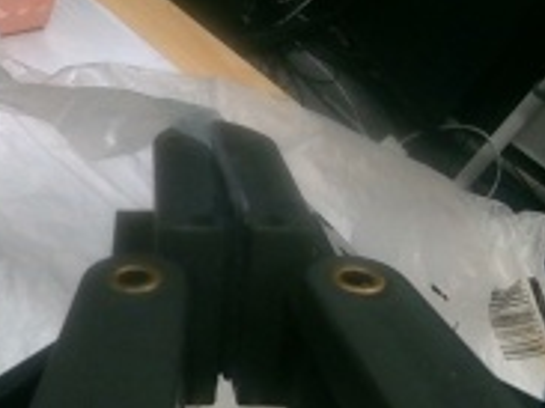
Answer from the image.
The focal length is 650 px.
The spot at pixel (469, 7) or the barcode label at (516, 320), farther from camera?
Answer:
the spot at pixel (469, 7)
depth from camera for the spot at pixel (263, 308)
Roughly is fine.
Answer:
8 centimetres
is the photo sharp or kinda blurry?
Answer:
kinda blurry and grainy
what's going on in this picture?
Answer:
a black gripper with its fingers close together is over some crinkly, whitish plastic, with a wooden edge and some cables in the background.
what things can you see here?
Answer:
black gripper, plastic wrapping, printed label, cables, wooden edge
